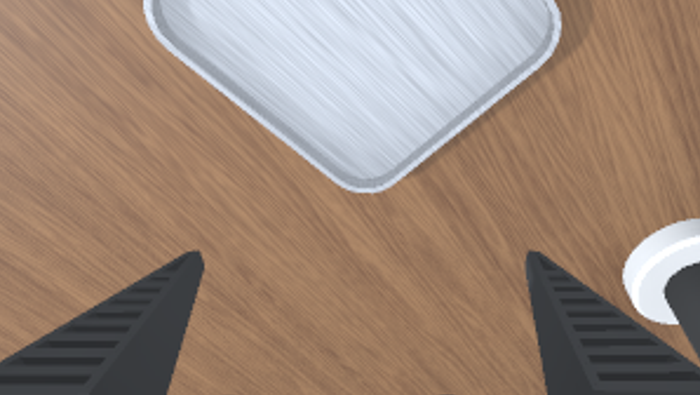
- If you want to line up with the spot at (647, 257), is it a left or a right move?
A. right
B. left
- A.
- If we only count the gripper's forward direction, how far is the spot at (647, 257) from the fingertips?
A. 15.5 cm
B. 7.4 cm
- A.
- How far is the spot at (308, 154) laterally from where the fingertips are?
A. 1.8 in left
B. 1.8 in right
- A.
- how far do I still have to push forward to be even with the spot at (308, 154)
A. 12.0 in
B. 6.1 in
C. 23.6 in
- B.
